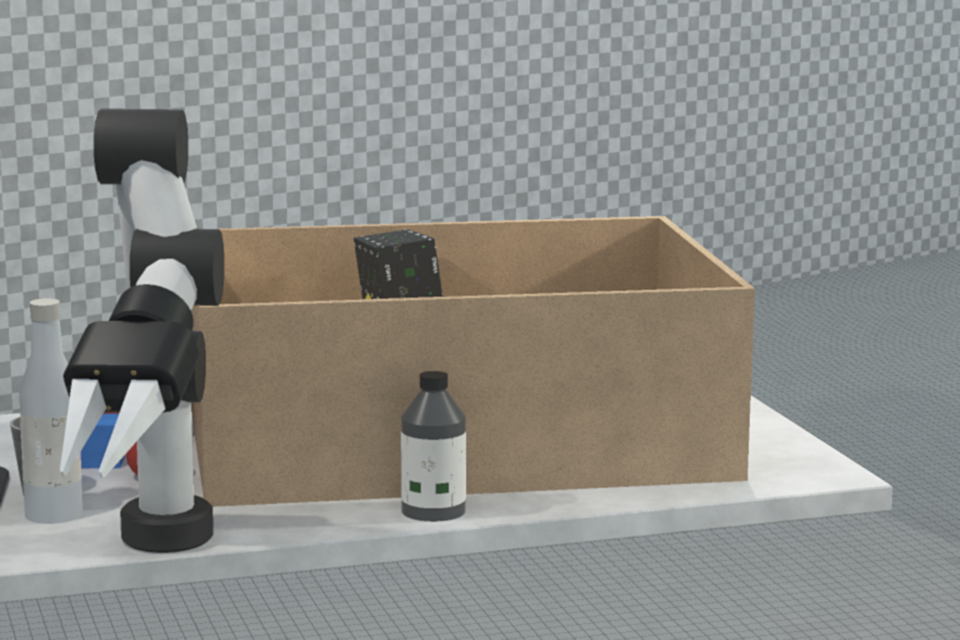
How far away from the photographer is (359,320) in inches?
91.82

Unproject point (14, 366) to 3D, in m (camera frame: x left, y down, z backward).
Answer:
(1.129, 0.113, -5.346)

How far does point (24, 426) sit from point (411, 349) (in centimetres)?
41.2

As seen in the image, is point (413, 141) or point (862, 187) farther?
point (862, 187)

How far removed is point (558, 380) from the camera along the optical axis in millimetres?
2385

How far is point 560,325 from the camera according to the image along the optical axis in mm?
2371

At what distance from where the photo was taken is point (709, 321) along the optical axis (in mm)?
2398

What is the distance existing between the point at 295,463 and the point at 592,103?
3.991 metres

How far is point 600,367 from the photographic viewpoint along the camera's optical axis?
239.0 cm

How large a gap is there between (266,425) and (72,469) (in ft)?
0.681

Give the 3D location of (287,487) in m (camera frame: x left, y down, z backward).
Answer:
(0.206, 0.180, -2.364)

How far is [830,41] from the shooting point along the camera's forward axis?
674.3cm

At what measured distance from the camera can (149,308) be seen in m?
1.956

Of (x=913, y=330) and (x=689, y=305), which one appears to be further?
(x=913, y=330)

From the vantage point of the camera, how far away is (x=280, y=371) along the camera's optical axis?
7.649 ft

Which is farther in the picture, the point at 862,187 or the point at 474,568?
the point at 862,187

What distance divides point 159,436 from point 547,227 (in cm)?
71.7
